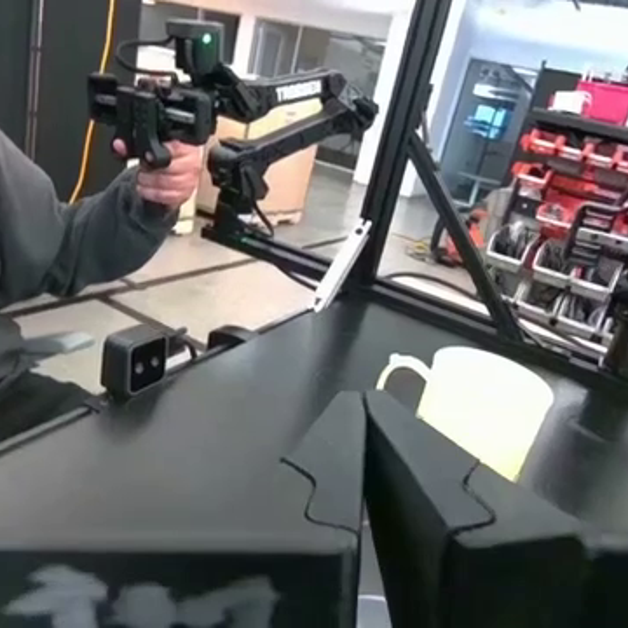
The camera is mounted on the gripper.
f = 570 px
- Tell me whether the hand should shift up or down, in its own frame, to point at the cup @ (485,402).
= down
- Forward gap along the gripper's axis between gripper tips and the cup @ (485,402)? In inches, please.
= 9.1
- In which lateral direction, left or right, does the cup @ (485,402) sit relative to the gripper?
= right
